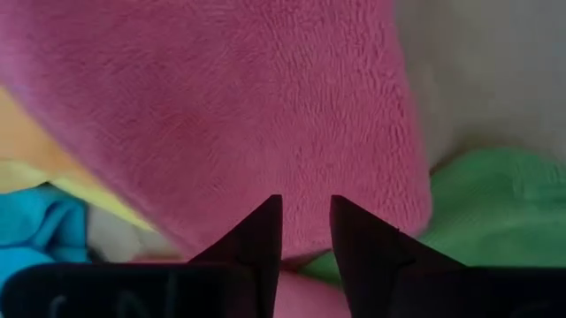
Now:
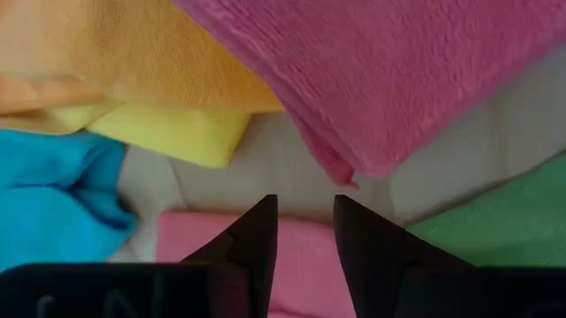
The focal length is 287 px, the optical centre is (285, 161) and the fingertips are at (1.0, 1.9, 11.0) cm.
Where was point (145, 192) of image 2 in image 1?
[109, 245]
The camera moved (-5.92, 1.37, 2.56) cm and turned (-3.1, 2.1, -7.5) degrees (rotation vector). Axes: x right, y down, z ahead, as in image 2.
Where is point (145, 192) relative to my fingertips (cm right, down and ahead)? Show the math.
Match in image 1: (109, 245)
Lens distortion: small
With the camera's turn undone = (109, 245) rotated by (3.1, -2.1, 7.5) degrees = (88, 206)
Parallax in x = 88 − 145 = -57 px
Pixels from centre = 88 − 285 = -197 px
Depth = (focal length × move right − pixels from centre × move ahead) ÷ parallax = (287 × (-5.92) − (-197) × 2.56) ÷ (-57) = (-1699.04 − (-504.32)) ÷ (-57) = -1194.72 ÷ (-57) = 21.0 cm
Right of the camera = (x − centre x) × depth ÷ focal length = (145 − 285) × 21.0 ÷ 287 = -10.2 cm
Down from the camera = (y − centre y) × depth ÷ focal length = (192 − 161) × 21.0 ÷ 287 = 2.3 cm
From the fingertips = (right, down, depth) − fingertips = (-10.2, 2.3, 21.0) − (1.0, 1.9, 11.0) = (-11.2, 0.4, 10.0) cm
Would closing now pinch that exact spot? no
